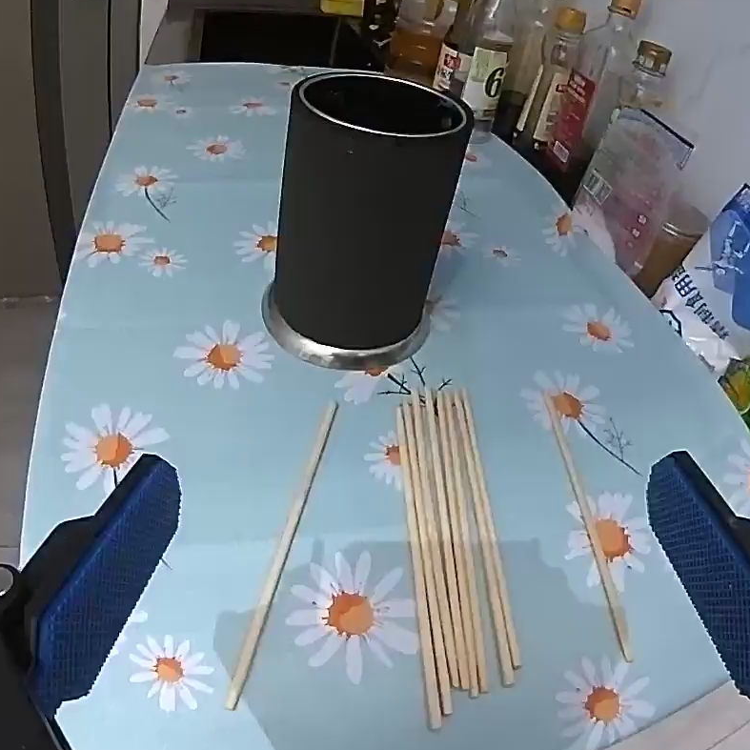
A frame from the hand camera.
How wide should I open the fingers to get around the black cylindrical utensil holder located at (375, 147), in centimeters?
Roughly 9.9 cm.
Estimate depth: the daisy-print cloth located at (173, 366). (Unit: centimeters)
The daisy-print cloth located at (173, 366) sits about 35.0 cm away.
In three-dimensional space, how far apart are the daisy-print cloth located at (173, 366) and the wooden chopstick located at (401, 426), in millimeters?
About 149 mm.
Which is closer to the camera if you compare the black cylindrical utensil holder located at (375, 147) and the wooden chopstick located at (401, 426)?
The nearer one is the black cylindrical utensil holder.
